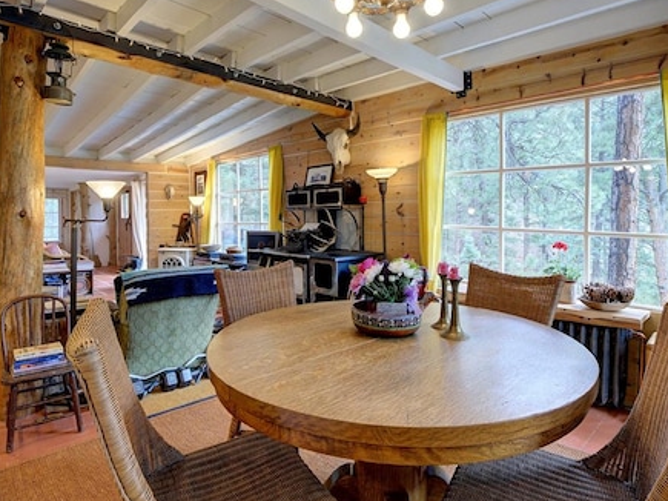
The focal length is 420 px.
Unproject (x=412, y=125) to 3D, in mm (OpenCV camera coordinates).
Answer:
(763, -1225, 4081)

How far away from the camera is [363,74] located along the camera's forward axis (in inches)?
154

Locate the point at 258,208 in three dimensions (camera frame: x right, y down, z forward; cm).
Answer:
(-115, -66, 645)

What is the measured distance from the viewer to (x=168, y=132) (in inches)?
240

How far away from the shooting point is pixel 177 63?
3215mm

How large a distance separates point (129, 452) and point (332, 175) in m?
4.19

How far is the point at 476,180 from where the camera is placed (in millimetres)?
3753

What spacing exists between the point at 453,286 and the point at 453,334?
177 millimetres

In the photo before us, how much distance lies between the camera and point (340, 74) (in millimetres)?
4135

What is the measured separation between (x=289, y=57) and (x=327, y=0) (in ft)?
5.06

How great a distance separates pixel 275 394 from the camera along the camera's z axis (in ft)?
3.62

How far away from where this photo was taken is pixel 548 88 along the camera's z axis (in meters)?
3.19

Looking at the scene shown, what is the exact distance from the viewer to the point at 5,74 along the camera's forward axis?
8.38ft

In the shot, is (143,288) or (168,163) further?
(168,163)

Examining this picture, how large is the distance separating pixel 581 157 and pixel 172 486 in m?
3.29

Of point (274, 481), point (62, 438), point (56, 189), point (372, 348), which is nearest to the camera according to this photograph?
point (274, 481)

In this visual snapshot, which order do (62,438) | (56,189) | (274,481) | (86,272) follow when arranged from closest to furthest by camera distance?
(274,481), (62,438), (86,272), (56,189)

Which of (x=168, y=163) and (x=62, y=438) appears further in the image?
(x=168, y=163)

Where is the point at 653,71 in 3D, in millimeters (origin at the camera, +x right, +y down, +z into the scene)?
(2071, -1163, 2714)

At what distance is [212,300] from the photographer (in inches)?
123

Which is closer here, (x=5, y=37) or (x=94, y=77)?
(x=5, y=37)

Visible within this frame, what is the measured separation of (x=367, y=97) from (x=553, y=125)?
1.87 meters

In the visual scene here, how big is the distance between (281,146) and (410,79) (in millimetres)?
2257
